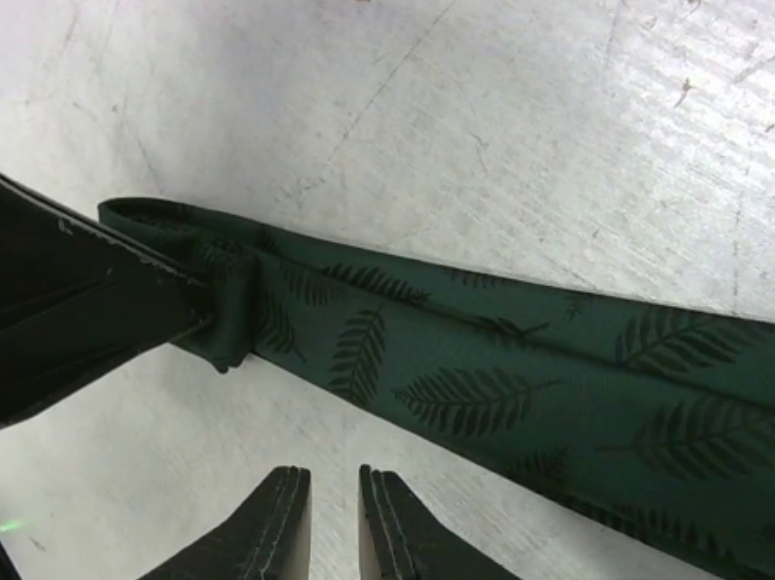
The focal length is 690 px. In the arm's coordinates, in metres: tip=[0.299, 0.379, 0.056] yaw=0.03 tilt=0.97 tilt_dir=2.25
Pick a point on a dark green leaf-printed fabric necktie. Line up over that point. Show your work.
Dark green leaf-printed fabric necktie: pixel (722, 440)
Going straight down, the gripper lands at: (428, 441)
Gap right in the picture ≈ 0.069 m
Gap up in the picture ≈ 0.011 m
Picture right, in the arm's axes = (cos(yaw), sin(yaw)) = (cos(0.03), sin(0.03)) = (1.000, 0.030)
Picture up, in the arm's axes = (-sin(yaw), cos(yaw)) = (-0.030, 1.000)
Move = gap right · picture right + gap up · picture up = 0.069 · (1.000, 0.030) + 0.011 · (-0.030, 1.000) = (0.069, 0.013) m
Goal = tip + move = (0.299, 0.379) + (0.069, 0.013) = (0.368, 0.392) m
Distance to move = √(0.069² + 0.013²) = 0.070 m
Lined up to begin with (within 0.02 m)? 0.070 ≥ 0.02, so no
